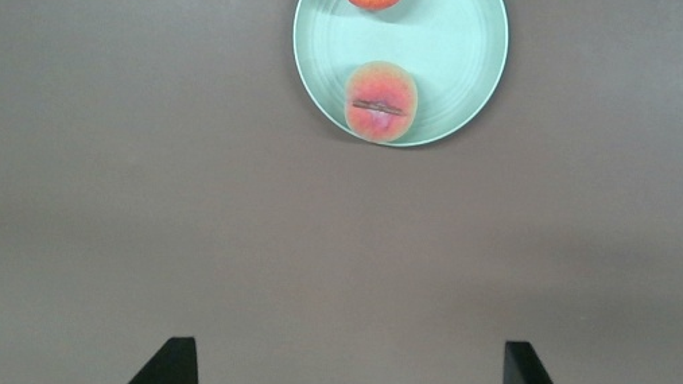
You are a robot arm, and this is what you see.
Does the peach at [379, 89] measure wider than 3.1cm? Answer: Yep.
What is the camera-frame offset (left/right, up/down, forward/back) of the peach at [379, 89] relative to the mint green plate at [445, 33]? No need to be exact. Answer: 7cm to the left / 7cm down / 5cm back.
